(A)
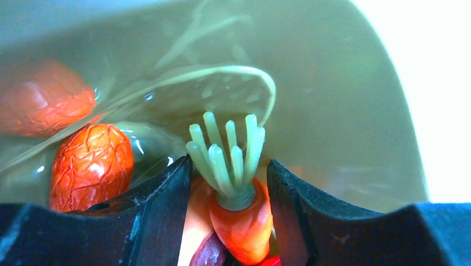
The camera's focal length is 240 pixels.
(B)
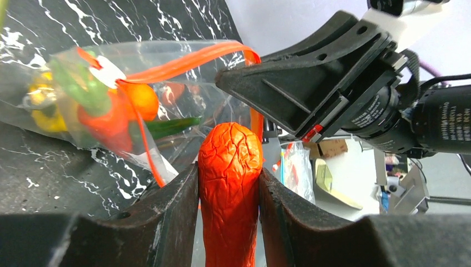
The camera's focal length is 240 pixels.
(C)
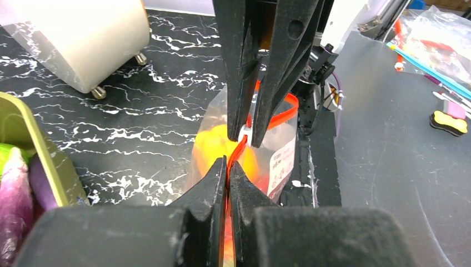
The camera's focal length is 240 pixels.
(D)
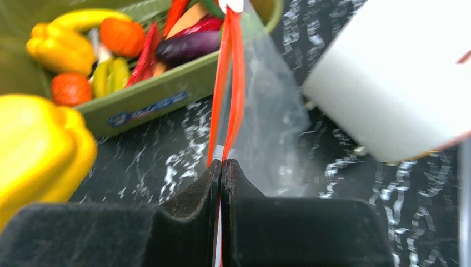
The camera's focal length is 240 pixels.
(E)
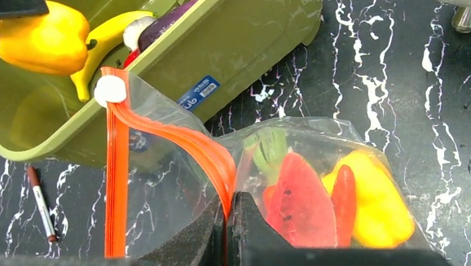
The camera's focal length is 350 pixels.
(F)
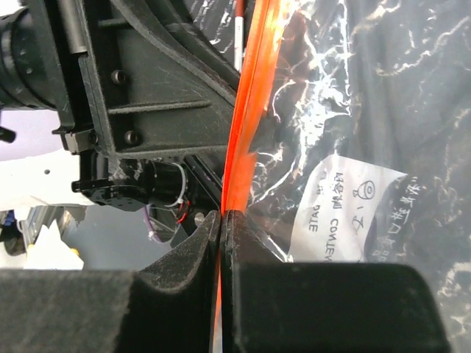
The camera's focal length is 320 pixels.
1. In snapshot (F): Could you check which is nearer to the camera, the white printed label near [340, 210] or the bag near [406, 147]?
bag
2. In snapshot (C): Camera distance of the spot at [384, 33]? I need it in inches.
26.7
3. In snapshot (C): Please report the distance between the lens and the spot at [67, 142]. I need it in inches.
18.2
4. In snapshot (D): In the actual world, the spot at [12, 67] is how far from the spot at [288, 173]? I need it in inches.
17.7
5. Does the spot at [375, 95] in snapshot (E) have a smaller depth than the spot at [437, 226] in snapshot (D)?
Yes.
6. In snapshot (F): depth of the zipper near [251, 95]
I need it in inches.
5.3
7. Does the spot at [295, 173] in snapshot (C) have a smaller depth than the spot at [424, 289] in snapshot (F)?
No.
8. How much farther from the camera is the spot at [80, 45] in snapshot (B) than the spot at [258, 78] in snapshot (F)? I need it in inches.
8.3
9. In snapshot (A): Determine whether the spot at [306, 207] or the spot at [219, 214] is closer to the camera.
spot at [306, 207]
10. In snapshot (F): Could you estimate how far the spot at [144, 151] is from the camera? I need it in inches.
6.3
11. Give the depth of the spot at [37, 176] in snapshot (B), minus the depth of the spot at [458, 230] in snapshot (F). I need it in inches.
2.3
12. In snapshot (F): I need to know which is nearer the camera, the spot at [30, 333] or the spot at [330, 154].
spot at [30, 333]
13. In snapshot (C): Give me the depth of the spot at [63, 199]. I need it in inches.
10.2
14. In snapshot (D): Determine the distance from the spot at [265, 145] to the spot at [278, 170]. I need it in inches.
2.1
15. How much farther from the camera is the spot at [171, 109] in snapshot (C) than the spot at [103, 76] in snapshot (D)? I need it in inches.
5.2
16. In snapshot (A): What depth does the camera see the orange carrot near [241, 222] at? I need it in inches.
5.4
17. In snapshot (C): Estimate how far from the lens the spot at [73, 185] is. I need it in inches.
13.6
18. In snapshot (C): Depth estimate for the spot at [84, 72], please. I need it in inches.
16.1
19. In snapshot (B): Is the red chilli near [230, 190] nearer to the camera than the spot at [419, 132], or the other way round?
red chilli near [230, 190]
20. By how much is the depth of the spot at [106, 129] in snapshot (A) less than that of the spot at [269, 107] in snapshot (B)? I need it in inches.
3.2
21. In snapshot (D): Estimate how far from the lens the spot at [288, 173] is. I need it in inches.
17.0
